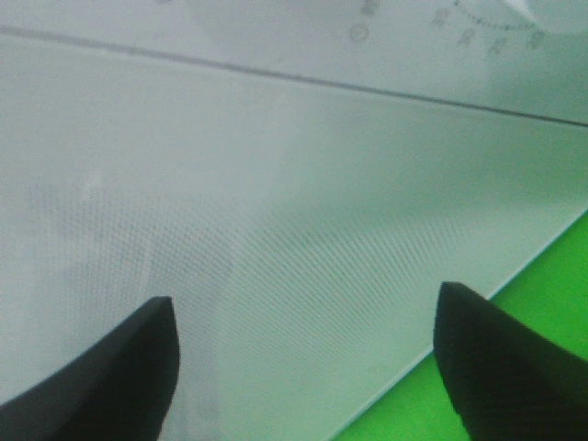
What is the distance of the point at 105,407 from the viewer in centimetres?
8.3

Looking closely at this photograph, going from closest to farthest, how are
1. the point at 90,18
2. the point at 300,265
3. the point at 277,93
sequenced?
1. the point at 90,18
2. the point at 277,93
3. the point at 300,265

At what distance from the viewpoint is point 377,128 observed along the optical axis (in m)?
0.120

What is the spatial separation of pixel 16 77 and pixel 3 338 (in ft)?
0.357

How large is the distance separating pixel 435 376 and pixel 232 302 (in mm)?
90

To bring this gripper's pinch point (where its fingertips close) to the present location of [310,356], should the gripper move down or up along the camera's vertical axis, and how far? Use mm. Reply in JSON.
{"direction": "down", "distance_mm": 47}

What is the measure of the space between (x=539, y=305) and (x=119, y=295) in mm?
175

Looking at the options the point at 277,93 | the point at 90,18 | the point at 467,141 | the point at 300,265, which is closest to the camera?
the point at 90,18

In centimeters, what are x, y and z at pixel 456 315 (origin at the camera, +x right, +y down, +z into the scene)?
(3.7, 2.5, 10.5)

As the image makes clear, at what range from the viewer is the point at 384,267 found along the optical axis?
17.9 cm

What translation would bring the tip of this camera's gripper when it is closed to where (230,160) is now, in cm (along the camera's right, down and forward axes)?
(-1.7, -4.3, 0.0)

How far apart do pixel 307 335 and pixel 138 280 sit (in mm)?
92

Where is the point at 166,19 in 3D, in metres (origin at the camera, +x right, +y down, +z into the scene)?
(-0.024, -0.035, 0.089)

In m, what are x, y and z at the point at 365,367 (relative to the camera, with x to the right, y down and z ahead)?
(0.040, 0.093, 0.261)

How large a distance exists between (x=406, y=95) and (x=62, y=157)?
8.4 cm

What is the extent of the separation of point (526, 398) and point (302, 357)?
169 mm

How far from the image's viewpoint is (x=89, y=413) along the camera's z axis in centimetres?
7.6

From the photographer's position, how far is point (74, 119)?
0.336 feet

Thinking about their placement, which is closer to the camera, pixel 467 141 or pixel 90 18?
pixel 90 18

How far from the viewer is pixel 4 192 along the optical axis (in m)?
0.113

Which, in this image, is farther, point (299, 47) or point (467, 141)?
point (467, 141)

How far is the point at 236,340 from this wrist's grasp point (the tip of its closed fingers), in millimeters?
93

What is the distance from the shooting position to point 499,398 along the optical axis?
0.082 m

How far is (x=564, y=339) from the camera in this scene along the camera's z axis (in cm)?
19.6

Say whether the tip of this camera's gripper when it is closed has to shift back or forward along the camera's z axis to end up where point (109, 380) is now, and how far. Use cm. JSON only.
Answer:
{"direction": "back", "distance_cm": 3.6}

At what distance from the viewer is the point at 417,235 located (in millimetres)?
165
